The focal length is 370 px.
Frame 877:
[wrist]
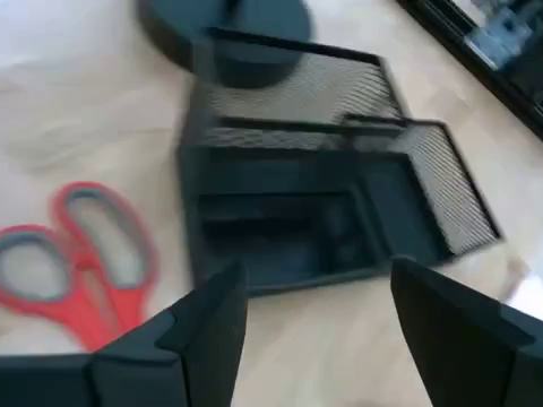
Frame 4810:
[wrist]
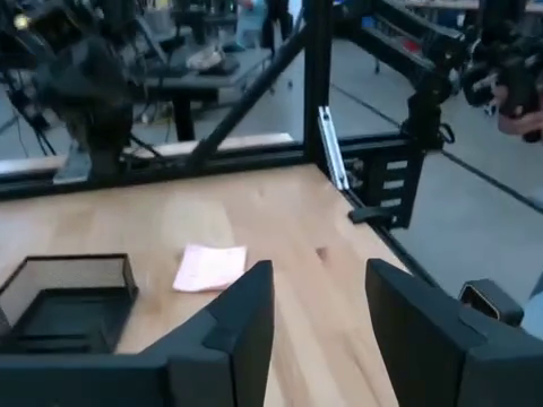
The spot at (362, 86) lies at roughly 175 in from the camera.
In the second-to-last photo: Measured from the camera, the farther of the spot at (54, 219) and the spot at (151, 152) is the spot at (151, 152).
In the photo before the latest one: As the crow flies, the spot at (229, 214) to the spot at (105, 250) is 3 in.
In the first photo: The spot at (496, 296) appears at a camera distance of 11 in.
